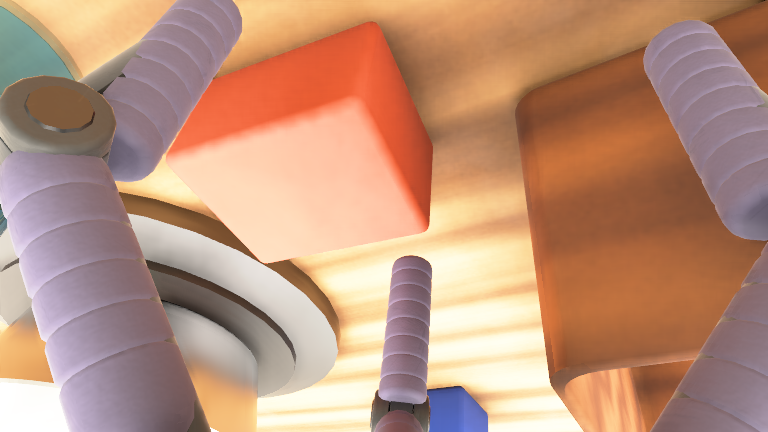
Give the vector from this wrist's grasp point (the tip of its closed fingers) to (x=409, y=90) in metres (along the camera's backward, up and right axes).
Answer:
(-0.025, 0.018, -0.004)

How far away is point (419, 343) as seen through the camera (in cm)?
14.6

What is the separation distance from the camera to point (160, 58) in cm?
8.4

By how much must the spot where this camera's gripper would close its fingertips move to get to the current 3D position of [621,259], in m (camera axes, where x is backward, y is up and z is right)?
(0.031, -0.030, 0.035)

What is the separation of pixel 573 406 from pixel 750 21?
0.101 m

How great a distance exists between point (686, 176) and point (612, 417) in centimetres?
7.6

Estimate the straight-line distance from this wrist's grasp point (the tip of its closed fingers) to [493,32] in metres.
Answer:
0.036

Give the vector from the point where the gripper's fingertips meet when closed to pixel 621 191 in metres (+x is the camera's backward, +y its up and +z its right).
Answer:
(0.021, -0.016, 0.040)

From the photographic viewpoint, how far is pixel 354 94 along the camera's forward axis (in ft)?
0.367

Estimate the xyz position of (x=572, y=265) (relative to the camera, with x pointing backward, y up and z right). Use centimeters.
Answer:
(-10.1, -1.0, 3.9)

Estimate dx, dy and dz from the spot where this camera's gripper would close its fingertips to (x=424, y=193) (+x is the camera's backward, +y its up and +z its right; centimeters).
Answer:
(-1.6, -1.5, 0.0)

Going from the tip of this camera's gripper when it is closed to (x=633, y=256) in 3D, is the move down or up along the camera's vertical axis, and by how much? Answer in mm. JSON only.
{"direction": "down", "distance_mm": 29}

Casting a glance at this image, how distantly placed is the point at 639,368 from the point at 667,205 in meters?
0.184

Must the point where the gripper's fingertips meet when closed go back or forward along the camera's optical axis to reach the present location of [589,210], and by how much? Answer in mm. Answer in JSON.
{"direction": "back", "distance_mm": 20}

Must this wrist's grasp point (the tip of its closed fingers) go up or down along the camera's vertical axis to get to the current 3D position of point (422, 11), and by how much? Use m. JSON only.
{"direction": "up", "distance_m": 0.034}

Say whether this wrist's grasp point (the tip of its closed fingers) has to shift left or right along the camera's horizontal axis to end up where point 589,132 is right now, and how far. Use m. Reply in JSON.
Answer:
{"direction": "right", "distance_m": 0.040}

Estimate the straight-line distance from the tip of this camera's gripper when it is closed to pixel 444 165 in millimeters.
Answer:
48

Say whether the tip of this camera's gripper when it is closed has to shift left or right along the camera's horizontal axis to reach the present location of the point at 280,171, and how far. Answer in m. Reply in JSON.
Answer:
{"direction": "left", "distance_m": 0.039}

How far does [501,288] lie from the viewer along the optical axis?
22.8 centimetres

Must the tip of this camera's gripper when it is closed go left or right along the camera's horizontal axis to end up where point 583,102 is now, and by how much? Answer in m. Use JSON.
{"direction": "right", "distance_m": 0.042}
